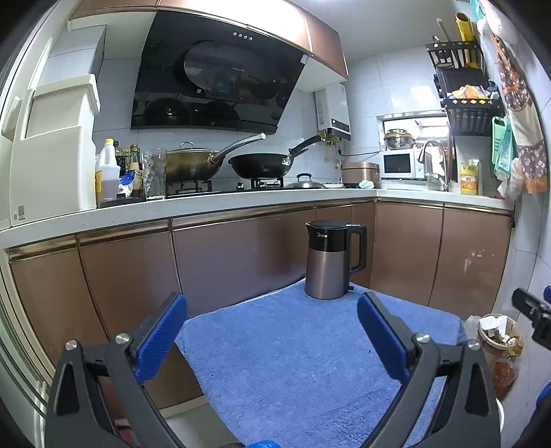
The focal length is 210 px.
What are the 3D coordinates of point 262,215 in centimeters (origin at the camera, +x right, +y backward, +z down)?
(-3.0, -67.2, -5.3)

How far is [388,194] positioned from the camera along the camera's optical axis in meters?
1.122

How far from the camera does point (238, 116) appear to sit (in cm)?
106.8

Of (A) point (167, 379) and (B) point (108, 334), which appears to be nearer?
(B) point (108, 334)

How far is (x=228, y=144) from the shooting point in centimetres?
114.6

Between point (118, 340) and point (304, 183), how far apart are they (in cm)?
129.2

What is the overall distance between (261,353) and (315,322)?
18.0cm

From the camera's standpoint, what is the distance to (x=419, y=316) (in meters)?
0.463

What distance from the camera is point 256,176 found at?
96.9cm

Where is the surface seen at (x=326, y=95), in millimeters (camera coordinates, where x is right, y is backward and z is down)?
(446, -1439, -1120)

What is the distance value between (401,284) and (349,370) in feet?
3.357

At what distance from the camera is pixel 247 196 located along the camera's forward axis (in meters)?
0.618

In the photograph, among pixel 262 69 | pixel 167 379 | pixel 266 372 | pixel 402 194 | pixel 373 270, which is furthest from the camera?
pixel 373 270

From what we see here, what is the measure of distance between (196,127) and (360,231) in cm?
96.0

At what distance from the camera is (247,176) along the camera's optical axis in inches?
38.43

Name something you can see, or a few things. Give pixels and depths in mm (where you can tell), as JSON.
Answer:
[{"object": "black hood", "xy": [217, 76], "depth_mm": 730}, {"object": "white counter", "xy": [206, 202], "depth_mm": 543}, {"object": "small bright window", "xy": [413, 126]}]

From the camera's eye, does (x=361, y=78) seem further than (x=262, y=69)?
Yes

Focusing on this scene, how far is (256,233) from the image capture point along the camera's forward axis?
2.182 feet
